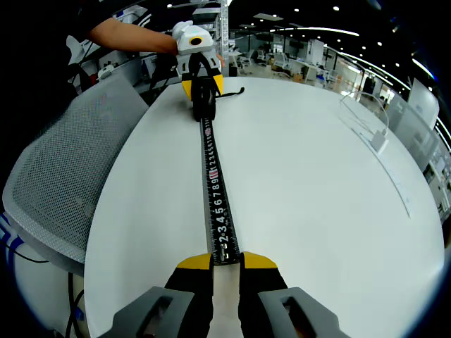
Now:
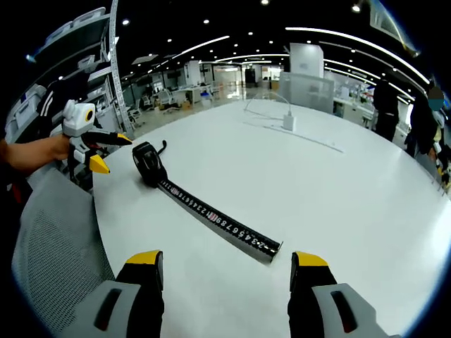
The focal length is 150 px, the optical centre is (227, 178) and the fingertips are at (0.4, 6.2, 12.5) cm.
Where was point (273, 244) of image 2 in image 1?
[234, 251]
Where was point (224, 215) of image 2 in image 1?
[222, 180]
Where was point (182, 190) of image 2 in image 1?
[212, 134]
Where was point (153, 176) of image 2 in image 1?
[199, 109]
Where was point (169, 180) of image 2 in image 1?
[212, 121]
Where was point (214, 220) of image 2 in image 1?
[212, 178]
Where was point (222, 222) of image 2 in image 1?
[215, 184]
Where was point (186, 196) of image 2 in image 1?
[211, 141]
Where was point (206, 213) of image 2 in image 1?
[212, 167]
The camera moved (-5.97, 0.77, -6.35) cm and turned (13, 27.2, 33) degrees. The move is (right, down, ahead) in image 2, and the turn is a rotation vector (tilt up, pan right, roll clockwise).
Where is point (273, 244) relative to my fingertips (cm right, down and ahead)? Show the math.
Match in image 1: (234, 251)
Lens distortion: small
Corrected for the turn = (234, 251) rotated by (-13, -27.2, -33) degrees = (218, 303)
Disparity in y = 303 - 244 = 59 px
Pixels from centre = 303 - 178 = 125 px
Depth = (focal length · move down - pixels from centre · move ahead) / disparity = (150 · 0.77 - 125 · (-6.35)) / 59 = (115.5 - (-793.75)) / 59 = 909.25 / 59 = 15.4 cm
Right of the camera ≈ 5.2 cm
Down from the camera ≈ 7.6 cm
From the fingertips = (right, down, depth) - fingertips = (5.2, 7.6, 15.4) - (0.4, 6.2, 12.5) = (4.8, 1.4, 2.9) cm
Between the fingers? no
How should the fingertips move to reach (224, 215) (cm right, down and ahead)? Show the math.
Match in image 1: (222, 180)
Lens distortion: small
Corrected for the turn = (222, 180) rotated by (-13, -27.2, -33) degrees = (160, 242)
Disparity in x = 160 - 224 = -64 px
Pixels from centre = 160 - 227 = -67 px
Depth = (focal length · move right - pixels from centre · move ahead) / disparity = (150 · (-5.97) - (-67) · (-6.35)) / (-64) = (-895.5 - 425.45) / (-64) = -1320.95 / (-64) = 20.6 cm
Right of the camera ≈ -0.5 cm
Down from the camera ≈ 5.3 cm
From the fingertips = (right, down, depth) - fingertips = (-0.5, 5.3, 20.6) - (0.4, 6.2, 12.5) = (-0.9, -0.9, 8.1) cm
Between the fingers? no
